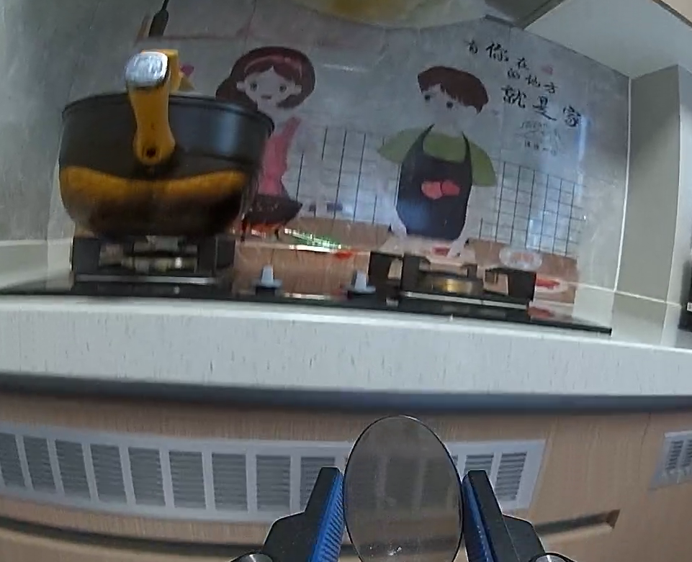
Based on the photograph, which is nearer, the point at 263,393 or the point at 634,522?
the point at 263,393

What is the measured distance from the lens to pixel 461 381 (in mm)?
335

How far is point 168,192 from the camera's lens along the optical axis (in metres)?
0.48

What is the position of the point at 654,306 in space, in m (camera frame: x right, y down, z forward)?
(0.729, 0.033, 0.873)

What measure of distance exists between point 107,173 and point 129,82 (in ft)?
0.70

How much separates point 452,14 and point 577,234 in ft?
1.99

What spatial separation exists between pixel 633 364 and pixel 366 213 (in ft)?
2.10

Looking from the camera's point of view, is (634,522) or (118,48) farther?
(118,48)

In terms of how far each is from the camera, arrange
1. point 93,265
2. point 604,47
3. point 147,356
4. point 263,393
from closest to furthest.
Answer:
point 147,356 → point 263,393 → point 93,265 → point 604,47

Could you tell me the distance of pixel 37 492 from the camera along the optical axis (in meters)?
0.31

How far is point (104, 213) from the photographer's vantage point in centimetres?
48.0

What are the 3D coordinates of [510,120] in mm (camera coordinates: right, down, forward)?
(369, -391, 944)

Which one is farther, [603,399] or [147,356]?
[603,399]

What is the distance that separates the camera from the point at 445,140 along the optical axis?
92.6 cm

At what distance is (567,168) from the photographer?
97.5cm

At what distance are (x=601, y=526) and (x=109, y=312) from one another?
57.3 centimetres

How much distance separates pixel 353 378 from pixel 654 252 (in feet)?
3.09

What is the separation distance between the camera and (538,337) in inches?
13.48

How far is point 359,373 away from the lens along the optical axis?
1.058 feet

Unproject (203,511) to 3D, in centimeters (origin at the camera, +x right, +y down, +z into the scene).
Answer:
(-13.0, 19.2, 33.3)

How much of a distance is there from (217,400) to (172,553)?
174 mm

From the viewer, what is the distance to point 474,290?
628mm

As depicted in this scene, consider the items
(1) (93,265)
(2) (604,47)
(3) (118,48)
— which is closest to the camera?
(1) (93,265)
